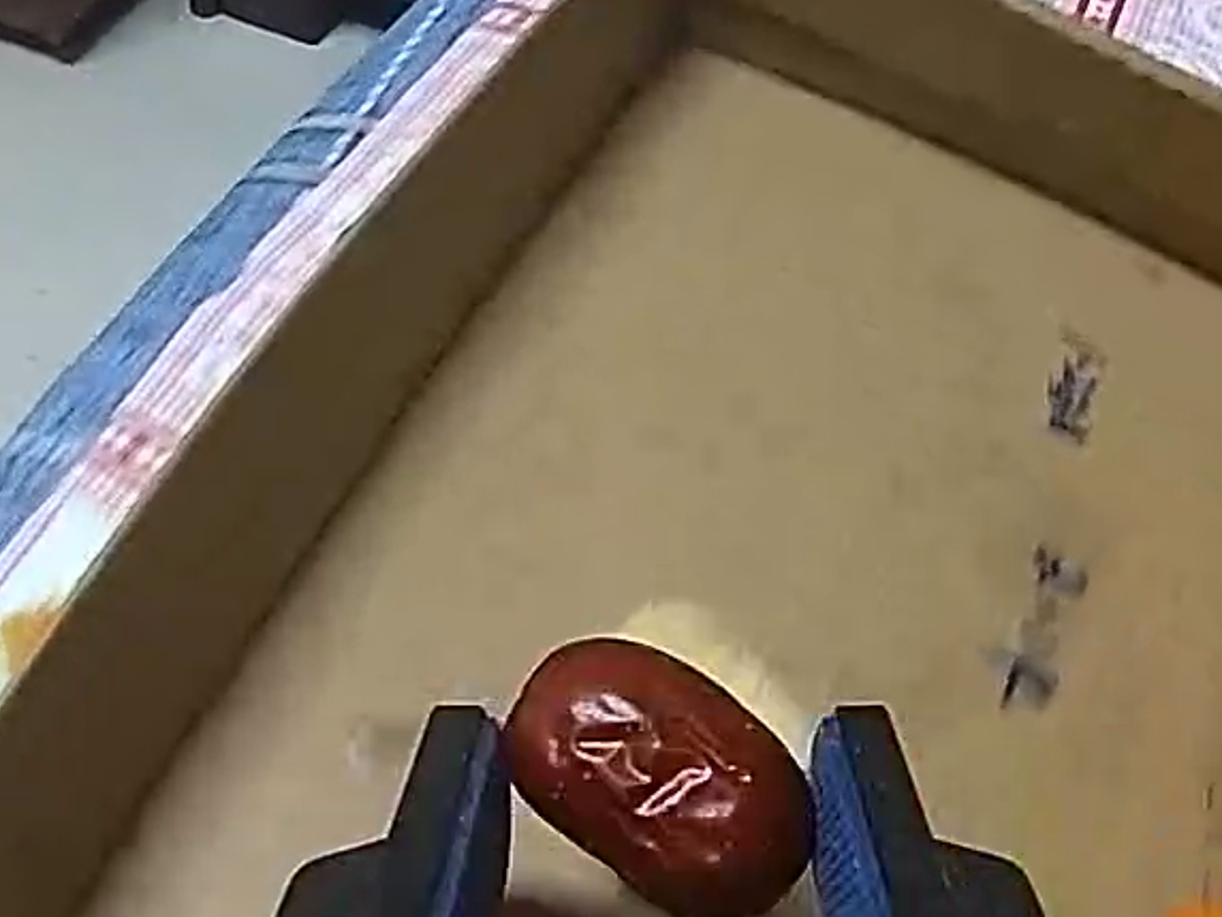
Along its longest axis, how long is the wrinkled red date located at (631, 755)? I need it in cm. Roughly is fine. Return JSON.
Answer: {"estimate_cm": 3}
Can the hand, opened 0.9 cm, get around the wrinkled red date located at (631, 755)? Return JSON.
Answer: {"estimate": false}
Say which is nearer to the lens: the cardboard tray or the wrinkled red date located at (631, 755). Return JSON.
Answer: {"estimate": "wrinkled red date"}
